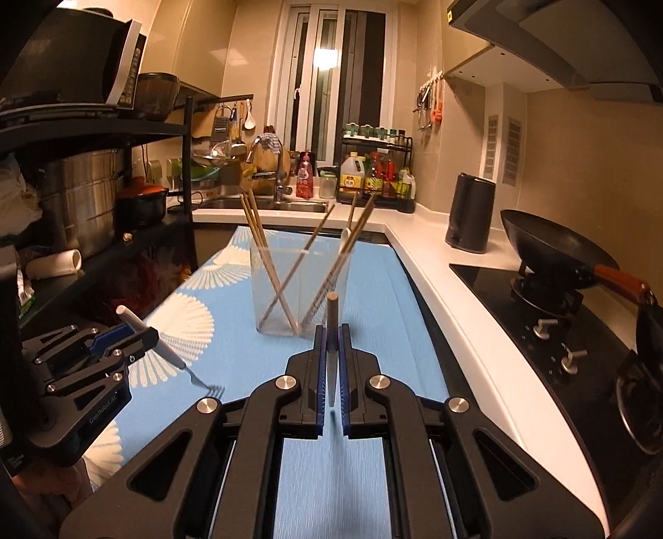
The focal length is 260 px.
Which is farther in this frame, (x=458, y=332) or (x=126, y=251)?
(x=126, y=251)

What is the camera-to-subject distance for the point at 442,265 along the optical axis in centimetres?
61.3

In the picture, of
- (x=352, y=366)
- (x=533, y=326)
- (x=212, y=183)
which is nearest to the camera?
(x=352, y=366)

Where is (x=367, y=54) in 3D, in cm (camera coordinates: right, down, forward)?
(23.0, -138.2, 117.0)

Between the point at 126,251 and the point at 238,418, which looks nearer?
the point at 238,418

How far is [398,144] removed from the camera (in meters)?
1.26

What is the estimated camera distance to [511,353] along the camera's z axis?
0.991 feet

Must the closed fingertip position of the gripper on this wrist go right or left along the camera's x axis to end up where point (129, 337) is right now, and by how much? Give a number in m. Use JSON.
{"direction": "left", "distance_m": 0.151}

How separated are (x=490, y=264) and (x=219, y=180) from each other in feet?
4.80

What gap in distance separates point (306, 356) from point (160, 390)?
12.07 inches

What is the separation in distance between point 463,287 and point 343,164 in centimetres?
99.4

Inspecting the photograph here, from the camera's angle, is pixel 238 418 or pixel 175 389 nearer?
pixel 238 418

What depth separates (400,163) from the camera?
1342 millimetres

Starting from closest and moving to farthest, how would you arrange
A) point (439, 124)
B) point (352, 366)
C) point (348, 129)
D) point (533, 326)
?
point (352, 366), point (533, 326), point (439, 124), point (348, 129)

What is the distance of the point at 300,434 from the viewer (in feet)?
0.20

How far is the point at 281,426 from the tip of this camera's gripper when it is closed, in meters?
0.07

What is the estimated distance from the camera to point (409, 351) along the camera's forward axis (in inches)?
15.31

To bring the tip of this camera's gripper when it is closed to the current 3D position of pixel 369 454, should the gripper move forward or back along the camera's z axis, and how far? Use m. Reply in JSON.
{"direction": "forward", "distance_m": 0.096}

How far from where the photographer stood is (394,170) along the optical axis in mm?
1295

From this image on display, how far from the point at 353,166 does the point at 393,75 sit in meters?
0.72

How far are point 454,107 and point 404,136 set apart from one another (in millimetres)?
430

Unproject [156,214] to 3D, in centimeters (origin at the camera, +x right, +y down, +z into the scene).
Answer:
(-65.0, -21.6, 77.1)

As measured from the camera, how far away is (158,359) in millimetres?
310

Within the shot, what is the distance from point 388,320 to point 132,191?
91.2 centimetres

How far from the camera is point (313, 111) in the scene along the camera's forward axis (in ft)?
4.49

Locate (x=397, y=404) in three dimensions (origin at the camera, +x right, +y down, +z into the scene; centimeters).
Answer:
(1.9, 3.9, 6.5)

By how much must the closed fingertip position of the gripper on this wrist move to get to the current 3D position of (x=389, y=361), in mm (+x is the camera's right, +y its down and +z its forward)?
(89, 100, 238)
